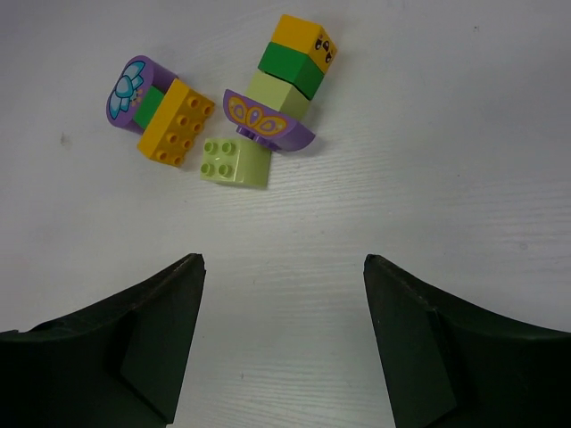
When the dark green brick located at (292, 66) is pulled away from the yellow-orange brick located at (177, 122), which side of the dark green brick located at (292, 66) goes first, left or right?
right
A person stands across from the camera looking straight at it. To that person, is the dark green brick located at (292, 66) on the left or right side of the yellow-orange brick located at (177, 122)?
left
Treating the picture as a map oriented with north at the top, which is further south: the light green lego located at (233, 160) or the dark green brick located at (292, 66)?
the light green lego
